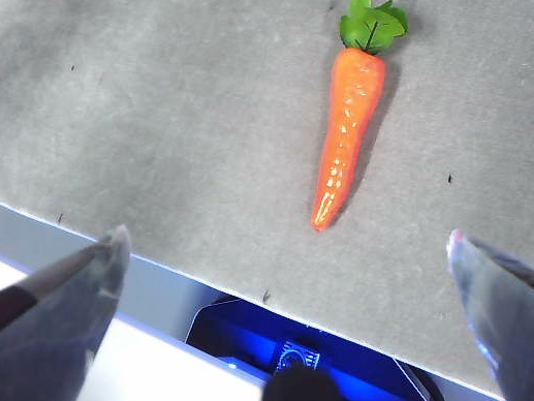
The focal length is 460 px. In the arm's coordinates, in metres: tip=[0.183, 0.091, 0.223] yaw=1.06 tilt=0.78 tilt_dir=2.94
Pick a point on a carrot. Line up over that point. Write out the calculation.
Carrot: pixel (349, 128)
Going straight down, the gripper lands at: (381, 297)
Offset right in the image ≈ -0.013 m
Offset up in the image ≈ 0.119 m
Image right, in the arm's axes = (cos(yaw), sin(yaw)) = (cos(1.06), sin(1.06)) = (0.489, 0.872)
Image up, in the arm's axes = (-sin(yaw), cos(yaw)) = (-0.872, 0.489)
Move = offset right · image right + offset up · image up = -0.013 · (0.489, 0.872) + 0.119 · (-0.872, 0.489) = (-0.110, 0.047) m
New position = tip + move = (0.183, 0.091) + (-0.110, 0.047) = (0.073, 0.138) m
Length of the move = √((-0.110)² + 0.047²) = 0.120 m
Lined up already (within 0.02 m)? 0.120 ≥ 0.02, so no
